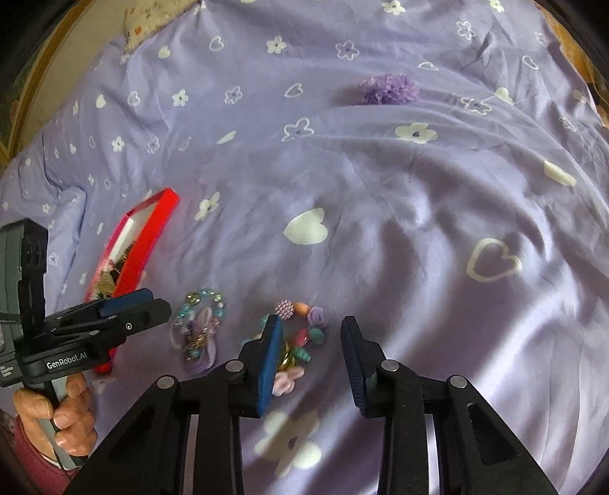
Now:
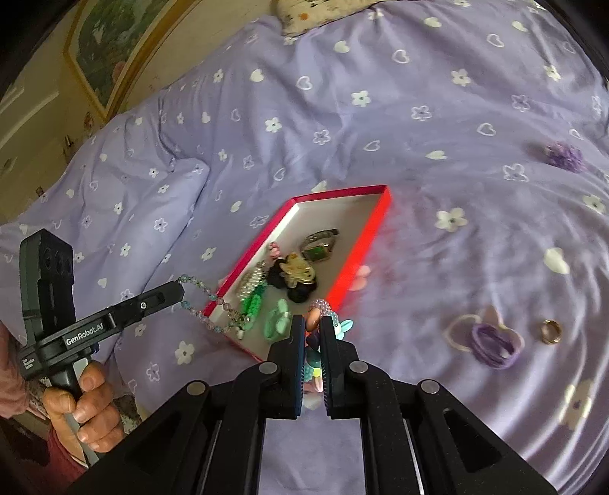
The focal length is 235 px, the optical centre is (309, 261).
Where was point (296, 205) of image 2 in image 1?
[130, 219]
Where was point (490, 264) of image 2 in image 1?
[220, 249]
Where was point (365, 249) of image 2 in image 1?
[144, 255]
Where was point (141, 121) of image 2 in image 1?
[30, 161]
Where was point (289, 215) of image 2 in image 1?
[124, 230]
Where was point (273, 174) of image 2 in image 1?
[122, 190]
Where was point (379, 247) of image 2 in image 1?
[156, 250]
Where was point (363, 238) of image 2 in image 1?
[138, 247]
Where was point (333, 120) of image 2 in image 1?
[161, 126]
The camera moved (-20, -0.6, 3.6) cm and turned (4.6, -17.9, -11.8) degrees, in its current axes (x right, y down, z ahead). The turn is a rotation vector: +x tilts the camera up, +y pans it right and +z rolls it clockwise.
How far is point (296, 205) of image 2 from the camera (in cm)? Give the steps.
Same point in image 1: (130, 219)
Lens distortion: too large to triangulate
Estimated depth ≈ 46.4 cm
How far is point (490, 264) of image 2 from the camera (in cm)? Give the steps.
Same point in image 1: (220, 249)
Lens distortion: too large to triangulate
Estimated depth ≈ 18.9 cm
